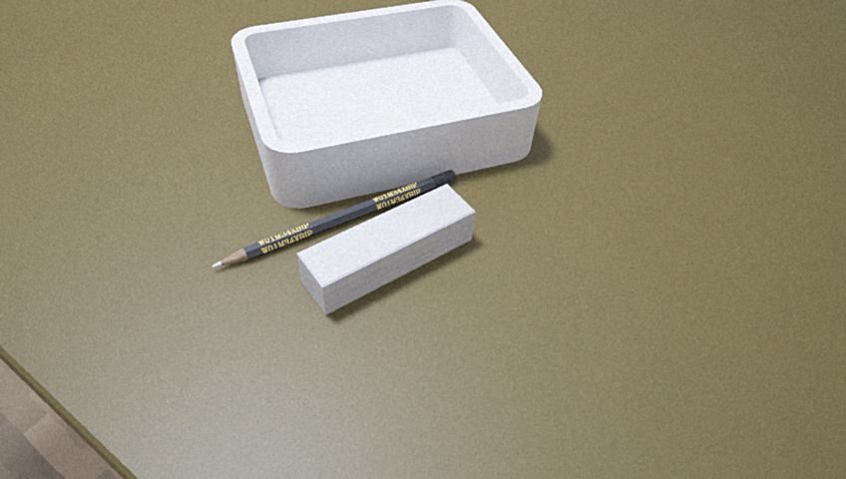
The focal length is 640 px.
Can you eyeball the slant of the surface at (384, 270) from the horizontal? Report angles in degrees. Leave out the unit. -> 90
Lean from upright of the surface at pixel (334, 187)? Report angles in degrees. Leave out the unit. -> 0
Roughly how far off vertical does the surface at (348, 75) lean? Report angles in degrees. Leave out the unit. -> 90
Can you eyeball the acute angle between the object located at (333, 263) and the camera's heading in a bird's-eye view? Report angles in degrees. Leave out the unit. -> 52
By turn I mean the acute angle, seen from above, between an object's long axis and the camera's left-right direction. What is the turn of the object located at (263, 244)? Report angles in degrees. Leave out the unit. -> 31
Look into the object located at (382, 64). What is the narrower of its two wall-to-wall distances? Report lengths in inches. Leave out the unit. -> 4
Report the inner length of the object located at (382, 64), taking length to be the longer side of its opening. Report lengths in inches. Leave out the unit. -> 6
